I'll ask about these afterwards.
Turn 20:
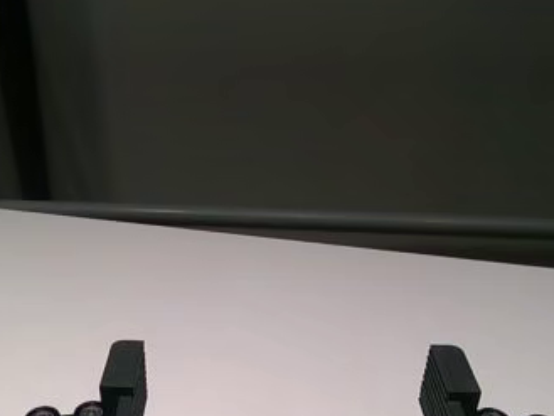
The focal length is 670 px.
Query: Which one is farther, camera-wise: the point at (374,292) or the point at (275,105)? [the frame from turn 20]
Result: point at (275,105)
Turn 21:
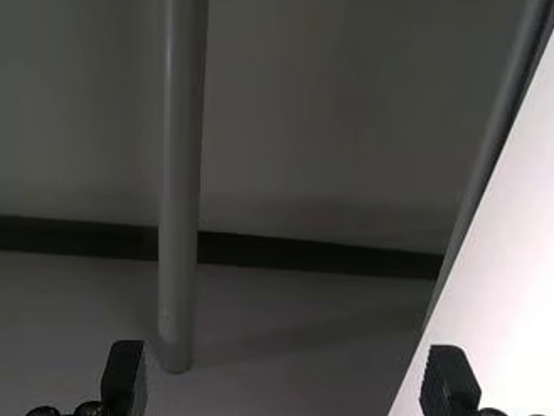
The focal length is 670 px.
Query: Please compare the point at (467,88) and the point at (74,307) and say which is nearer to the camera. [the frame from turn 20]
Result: point at (74,307)
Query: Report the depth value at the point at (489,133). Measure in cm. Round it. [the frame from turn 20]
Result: 91
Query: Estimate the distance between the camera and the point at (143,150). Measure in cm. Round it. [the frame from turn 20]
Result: 96
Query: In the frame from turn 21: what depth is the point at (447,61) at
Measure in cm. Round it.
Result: 90
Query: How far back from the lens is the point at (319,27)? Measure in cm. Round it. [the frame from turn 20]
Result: 87
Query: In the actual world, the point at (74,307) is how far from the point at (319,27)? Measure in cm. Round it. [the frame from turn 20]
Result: 58
